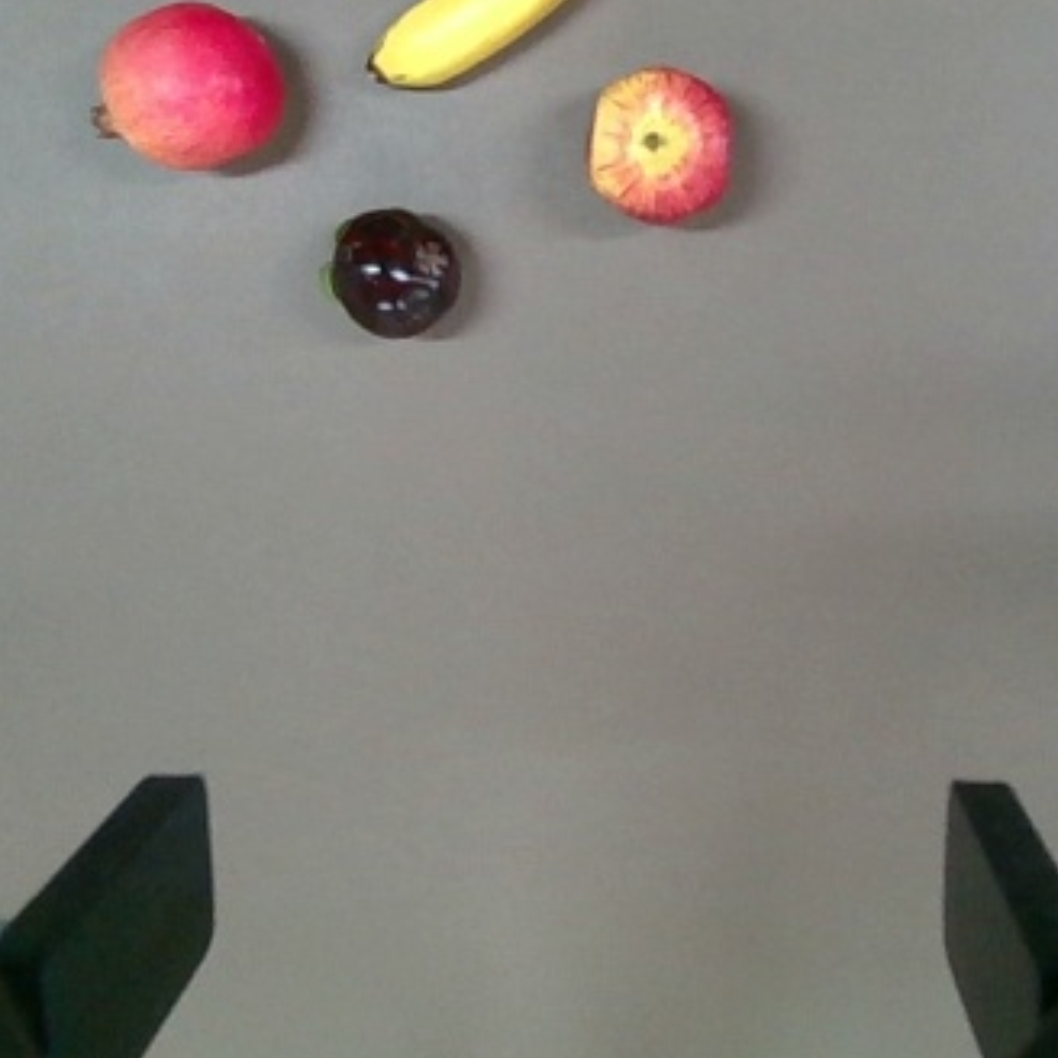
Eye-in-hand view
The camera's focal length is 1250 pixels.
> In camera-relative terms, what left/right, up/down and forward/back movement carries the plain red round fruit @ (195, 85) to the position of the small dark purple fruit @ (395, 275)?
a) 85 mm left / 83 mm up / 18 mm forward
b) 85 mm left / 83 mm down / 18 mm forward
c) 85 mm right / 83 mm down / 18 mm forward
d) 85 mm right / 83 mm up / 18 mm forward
c) 85 mm right / 83 mm down / 18 mm forward
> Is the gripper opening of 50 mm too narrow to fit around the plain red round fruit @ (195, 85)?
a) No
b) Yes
b) Yes
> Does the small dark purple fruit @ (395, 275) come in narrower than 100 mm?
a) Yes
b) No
a) Yes
